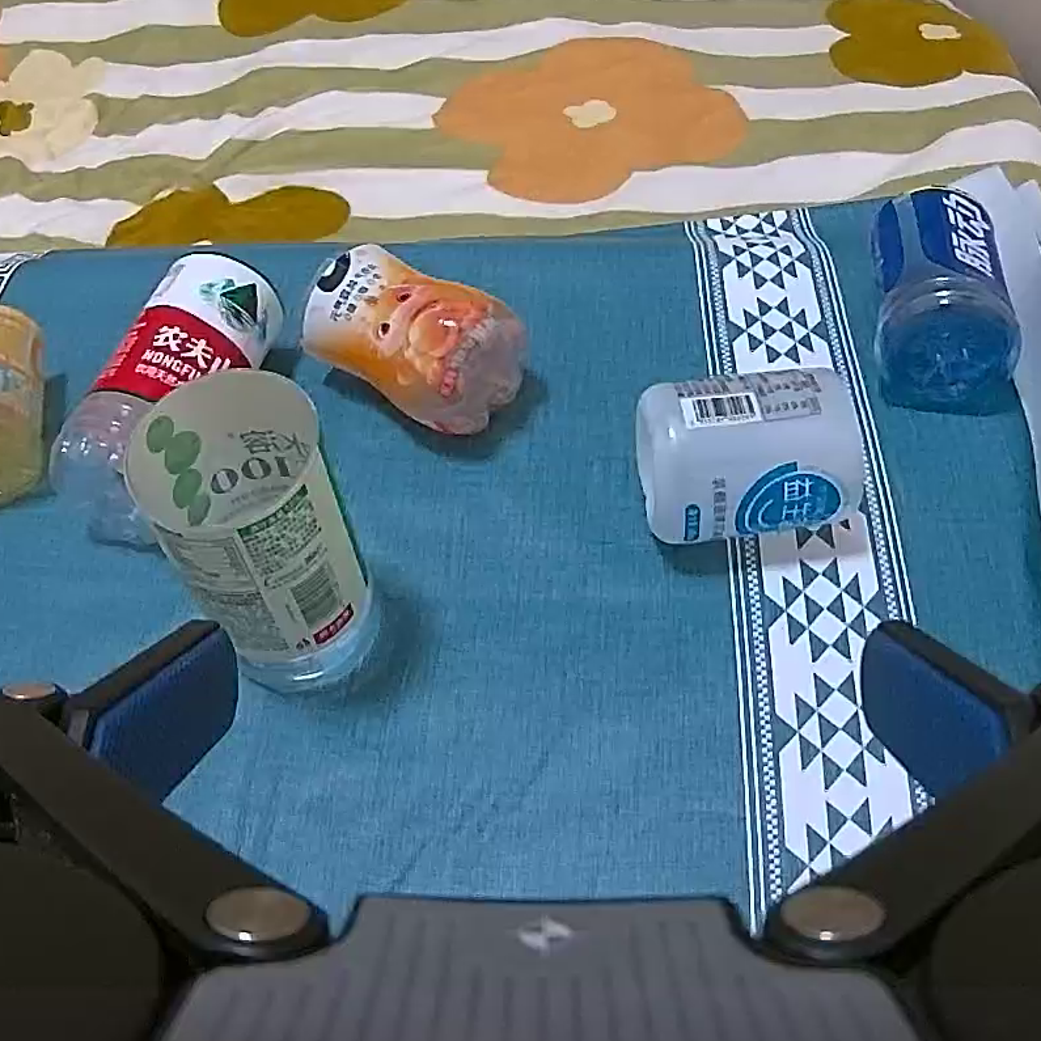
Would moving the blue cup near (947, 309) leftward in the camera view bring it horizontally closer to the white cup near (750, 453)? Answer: Yes.
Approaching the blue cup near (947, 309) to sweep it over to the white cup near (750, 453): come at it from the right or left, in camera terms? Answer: Right.
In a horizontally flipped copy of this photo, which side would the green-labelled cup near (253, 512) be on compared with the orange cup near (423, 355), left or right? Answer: Right.
